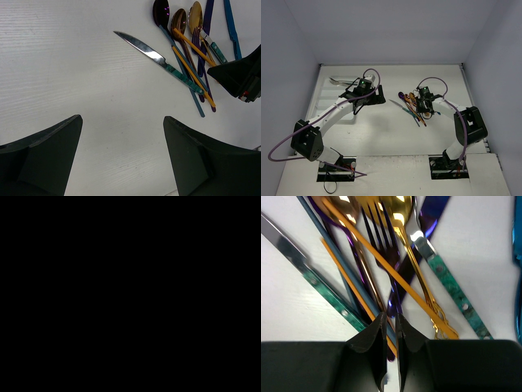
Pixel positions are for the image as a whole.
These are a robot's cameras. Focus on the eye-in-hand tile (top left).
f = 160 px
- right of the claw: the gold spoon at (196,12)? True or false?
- true
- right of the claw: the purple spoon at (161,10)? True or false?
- true
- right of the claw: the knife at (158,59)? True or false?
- true
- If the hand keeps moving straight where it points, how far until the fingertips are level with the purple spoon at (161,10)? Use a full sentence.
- The gripper's remaining advance to be level with the purple spoon at (161,10) is 21 centimeters.
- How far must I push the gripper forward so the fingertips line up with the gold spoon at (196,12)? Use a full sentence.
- In the pointing direction, the distance still to close between the jaws and the gold spoon at (196,12) is 24 centimeters.
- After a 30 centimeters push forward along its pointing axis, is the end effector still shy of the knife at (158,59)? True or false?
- false
